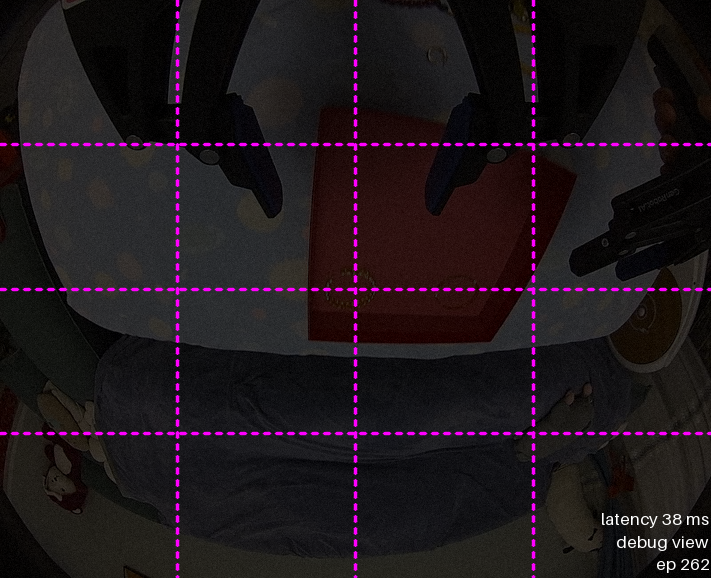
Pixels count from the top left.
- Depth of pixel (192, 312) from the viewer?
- It's roughly 0.333 metres from the lens.
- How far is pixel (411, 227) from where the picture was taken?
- Roughly 0.274 metres from the viewpoint.
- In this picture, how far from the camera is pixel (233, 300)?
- Roughly 0.324 metres.
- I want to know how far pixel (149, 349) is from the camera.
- Estimated at 0.747 metres.
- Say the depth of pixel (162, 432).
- About 0.686 metres from the camera.
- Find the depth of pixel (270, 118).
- 0.198 metres or so.
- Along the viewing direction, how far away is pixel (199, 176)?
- Estimated at 0.223 metres.
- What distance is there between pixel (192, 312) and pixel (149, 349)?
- That's roughly 0.676 metres.
